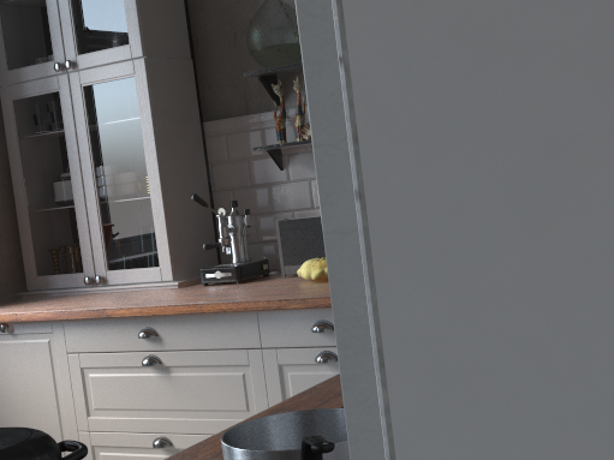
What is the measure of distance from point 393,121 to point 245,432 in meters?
0.81

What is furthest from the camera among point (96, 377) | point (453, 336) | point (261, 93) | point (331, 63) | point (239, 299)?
point (261, 93)

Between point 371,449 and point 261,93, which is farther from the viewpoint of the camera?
point 261,93

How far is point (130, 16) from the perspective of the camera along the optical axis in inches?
166

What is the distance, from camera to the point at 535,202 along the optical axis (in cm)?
42

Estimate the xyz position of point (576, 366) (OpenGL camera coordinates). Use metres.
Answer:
(0.11, -0.05, -0.42)

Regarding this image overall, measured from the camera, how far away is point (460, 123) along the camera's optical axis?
1.43 ft

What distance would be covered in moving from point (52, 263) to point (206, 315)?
1.20 m

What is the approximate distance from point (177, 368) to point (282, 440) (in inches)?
101

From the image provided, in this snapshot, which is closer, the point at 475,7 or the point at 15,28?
the point at 475,7

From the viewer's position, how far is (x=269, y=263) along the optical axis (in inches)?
175

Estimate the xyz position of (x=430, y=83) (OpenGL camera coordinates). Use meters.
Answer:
(0.05, 0.06, -0.44)

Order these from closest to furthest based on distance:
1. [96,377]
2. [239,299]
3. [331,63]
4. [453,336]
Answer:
[453,336], [331,63], [239,299], [96,377]

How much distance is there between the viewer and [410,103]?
1.46 feet

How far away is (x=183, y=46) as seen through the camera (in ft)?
14.6

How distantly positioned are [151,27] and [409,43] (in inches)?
156

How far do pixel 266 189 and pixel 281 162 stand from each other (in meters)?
0.14

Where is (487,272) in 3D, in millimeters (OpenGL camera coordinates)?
(73, -17, -437)

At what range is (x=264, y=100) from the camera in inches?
175

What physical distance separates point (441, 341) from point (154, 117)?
12.7ft

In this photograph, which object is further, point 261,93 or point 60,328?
point 261,93

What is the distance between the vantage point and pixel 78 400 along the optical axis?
3.97 metres

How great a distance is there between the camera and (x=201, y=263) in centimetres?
444
